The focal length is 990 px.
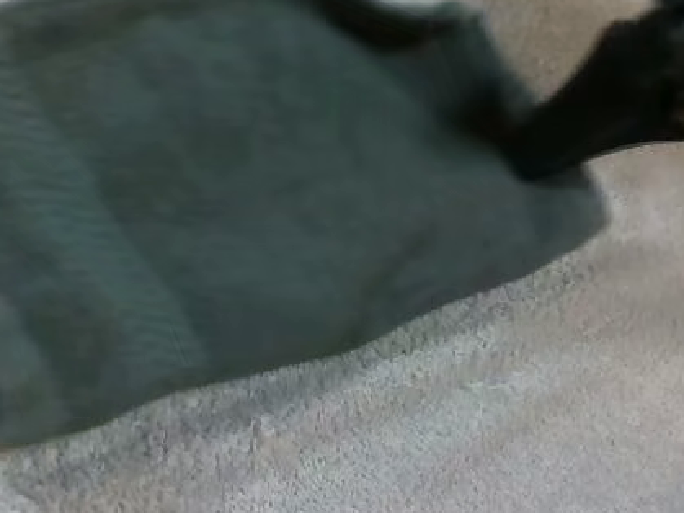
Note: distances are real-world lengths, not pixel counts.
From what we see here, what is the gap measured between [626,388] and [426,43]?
17.8 centimetres

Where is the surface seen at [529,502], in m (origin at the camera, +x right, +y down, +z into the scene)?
(0.073, 0.096, 0.383)

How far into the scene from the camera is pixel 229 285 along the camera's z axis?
1.105ft

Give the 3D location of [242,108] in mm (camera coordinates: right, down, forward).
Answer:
(-37, -55, 371)

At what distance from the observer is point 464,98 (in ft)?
1.47

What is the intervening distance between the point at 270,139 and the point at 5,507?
6.49 inches

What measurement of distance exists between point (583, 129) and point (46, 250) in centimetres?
20.7

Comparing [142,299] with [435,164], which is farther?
[435,164]

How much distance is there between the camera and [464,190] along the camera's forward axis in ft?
1.37

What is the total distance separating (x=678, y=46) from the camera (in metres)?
0.34

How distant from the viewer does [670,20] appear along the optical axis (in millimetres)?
339

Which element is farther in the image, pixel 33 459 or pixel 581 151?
pixel 581 151

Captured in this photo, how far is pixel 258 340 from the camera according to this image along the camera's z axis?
338 millimetres

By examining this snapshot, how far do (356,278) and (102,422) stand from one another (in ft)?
0.38

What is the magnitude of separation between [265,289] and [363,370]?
0.05 m

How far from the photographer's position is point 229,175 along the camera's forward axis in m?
0.36

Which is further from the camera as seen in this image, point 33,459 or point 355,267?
point 355,267

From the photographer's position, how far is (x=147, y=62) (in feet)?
1.17

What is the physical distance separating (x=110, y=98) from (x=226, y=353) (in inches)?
3.76

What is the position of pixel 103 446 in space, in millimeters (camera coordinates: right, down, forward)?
(-71, 57, 294)

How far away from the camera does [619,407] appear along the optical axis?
0.44 meters
